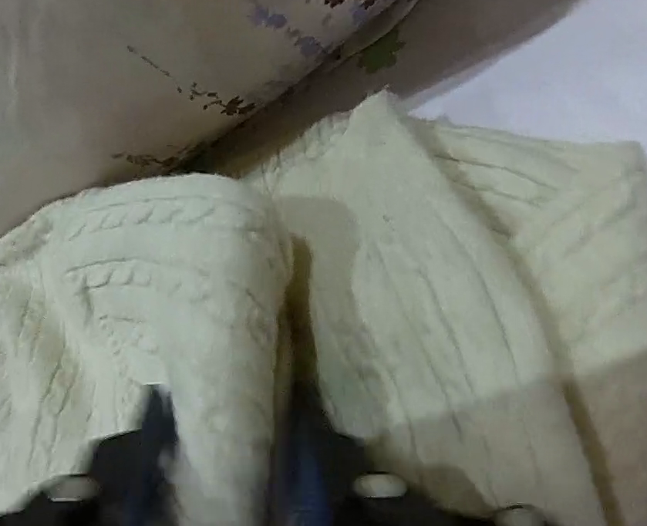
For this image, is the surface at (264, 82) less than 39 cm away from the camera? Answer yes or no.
Yes.

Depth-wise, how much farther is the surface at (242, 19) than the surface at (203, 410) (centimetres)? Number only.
2.5

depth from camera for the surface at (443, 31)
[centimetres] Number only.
16.0

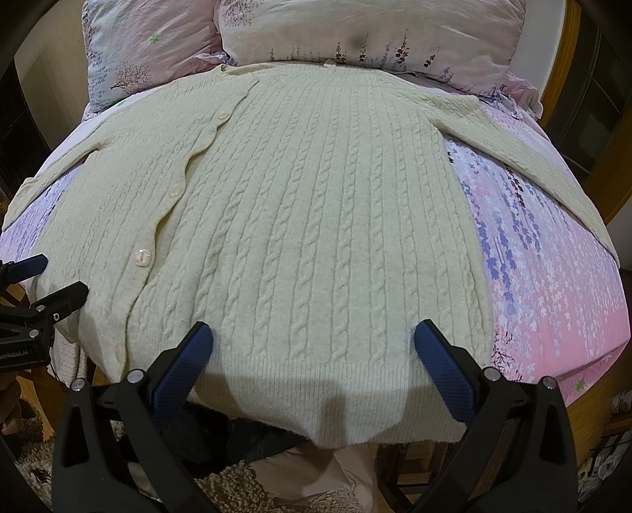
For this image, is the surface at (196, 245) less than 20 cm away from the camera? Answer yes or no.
Yes.

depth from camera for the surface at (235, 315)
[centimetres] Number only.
11.1

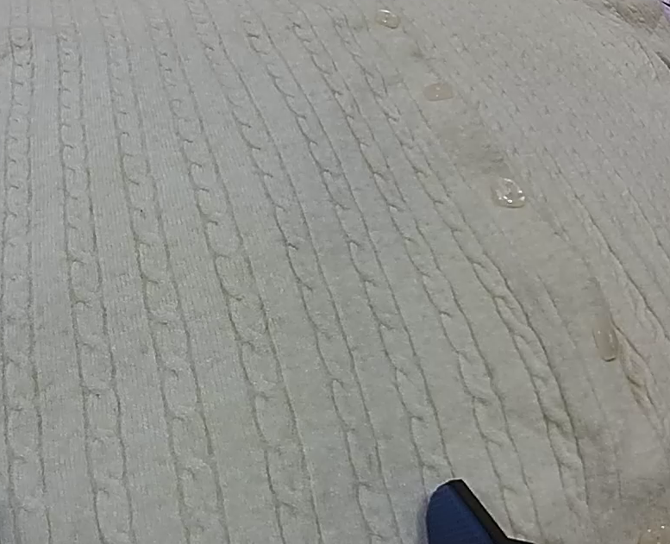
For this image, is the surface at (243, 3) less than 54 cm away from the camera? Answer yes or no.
Yes.

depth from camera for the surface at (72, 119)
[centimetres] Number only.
15.7

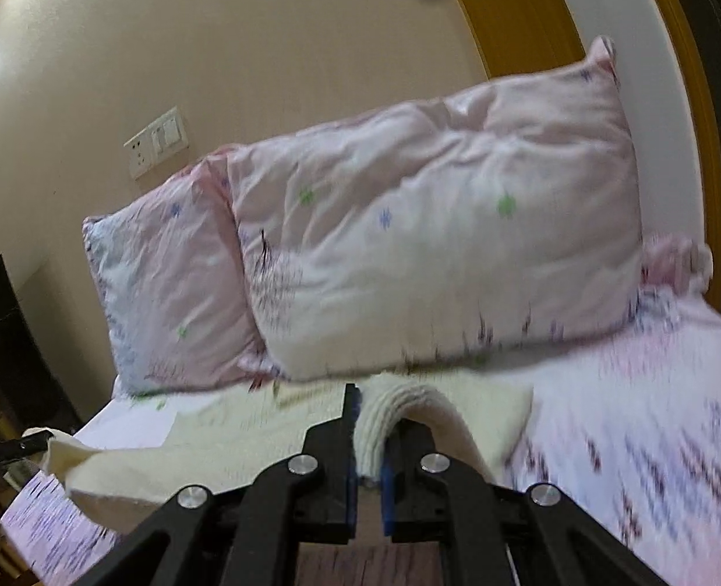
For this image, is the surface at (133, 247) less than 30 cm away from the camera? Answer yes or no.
No.

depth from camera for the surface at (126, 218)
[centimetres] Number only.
54.7

